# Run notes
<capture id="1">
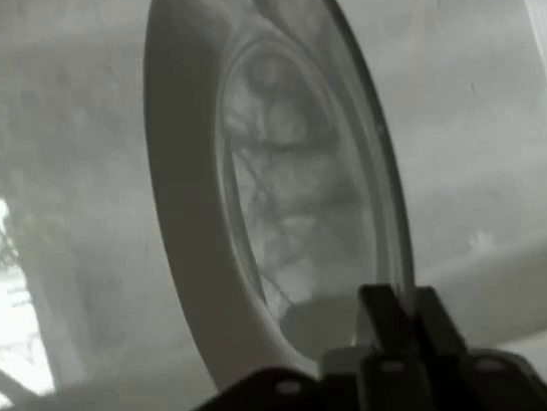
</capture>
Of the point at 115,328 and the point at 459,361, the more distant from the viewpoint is the point at 115,328.
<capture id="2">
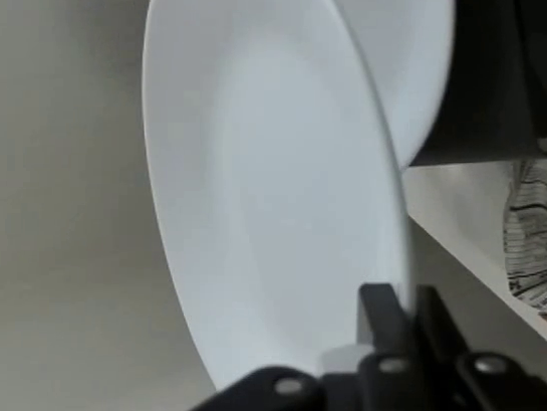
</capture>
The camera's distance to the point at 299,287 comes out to 9.7 inches.
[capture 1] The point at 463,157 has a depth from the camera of 19.5 inches.
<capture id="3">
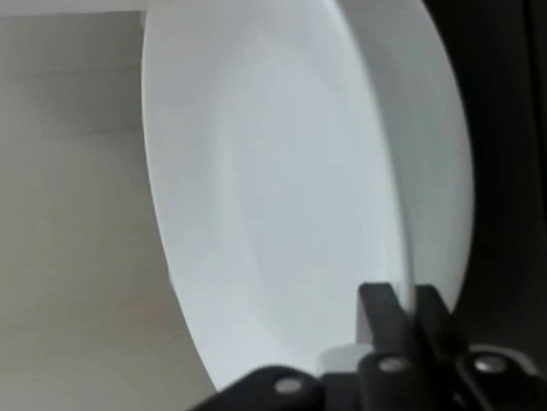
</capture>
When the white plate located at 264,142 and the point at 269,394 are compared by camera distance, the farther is the white plate located at 264,142.
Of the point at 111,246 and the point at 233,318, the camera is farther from the point at 111,246.
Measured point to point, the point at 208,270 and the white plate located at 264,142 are 2.5 inches apart.
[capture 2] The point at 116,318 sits 41.4 inches from the camera.
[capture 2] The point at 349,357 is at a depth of 5.6 inches.
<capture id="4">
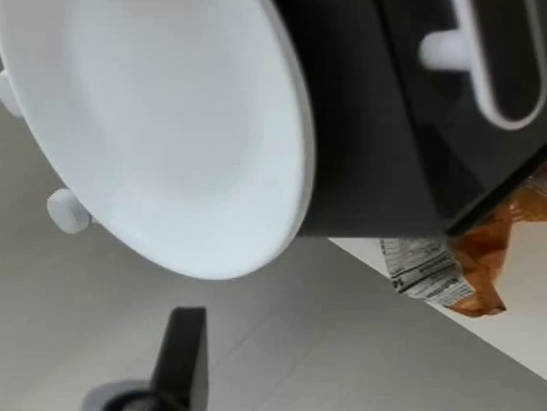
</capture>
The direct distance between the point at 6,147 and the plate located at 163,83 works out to 31.4 inches.
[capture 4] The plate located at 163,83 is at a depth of 11.8 inches.
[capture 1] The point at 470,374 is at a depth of 4.9 inches.
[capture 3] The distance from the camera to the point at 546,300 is 8.4 inches.
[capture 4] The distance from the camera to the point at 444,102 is 10.2 inches.
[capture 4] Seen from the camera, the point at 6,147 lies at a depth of 40.4 inches.
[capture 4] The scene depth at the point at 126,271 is 43.6 inches.
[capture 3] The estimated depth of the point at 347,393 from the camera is 5.0 inches.
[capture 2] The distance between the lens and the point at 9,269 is 40.7 inches.
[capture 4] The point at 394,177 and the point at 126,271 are 34.9 inches apart.
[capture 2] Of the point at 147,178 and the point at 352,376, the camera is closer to the point at 352,376.
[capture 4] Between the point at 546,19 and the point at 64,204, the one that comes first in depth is the point at 546,19.
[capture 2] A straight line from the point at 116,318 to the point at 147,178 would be 8.2 inches long.
